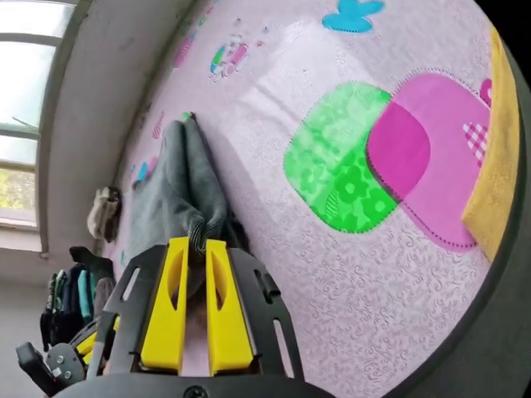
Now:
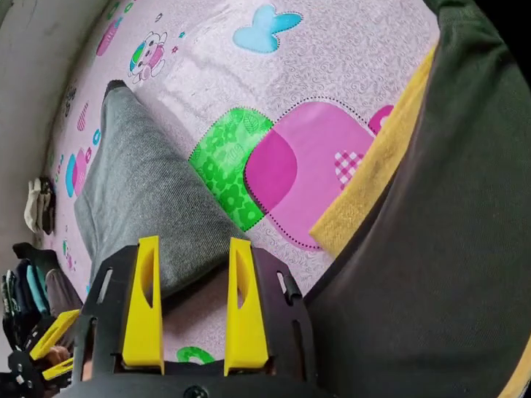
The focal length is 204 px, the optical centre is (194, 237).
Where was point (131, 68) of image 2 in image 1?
[212, 69]
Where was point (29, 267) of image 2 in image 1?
[83, 271]
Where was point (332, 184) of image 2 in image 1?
[469, 160]
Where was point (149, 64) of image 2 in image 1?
[232, 61]
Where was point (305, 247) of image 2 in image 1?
[451, 246]
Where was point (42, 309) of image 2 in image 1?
[86, 314]
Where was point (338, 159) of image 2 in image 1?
[467, 131]
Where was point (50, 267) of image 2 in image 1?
[104, 275]
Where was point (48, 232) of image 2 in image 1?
[109, 240]
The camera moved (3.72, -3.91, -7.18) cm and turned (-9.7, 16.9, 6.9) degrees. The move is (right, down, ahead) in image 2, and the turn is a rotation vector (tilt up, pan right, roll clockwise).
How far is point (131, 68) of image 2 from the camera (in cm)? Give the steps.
Same point in image 1: (212, 69)
Lens distortion: too large to triangulate
Estimated depth ≈ 35.5 cm
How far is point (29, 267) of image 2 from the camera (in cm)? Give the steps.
Same point in image 1: (83, 271)
Lens distortion: too large to triangulate
Estimated depth ≈ 89.7 cm
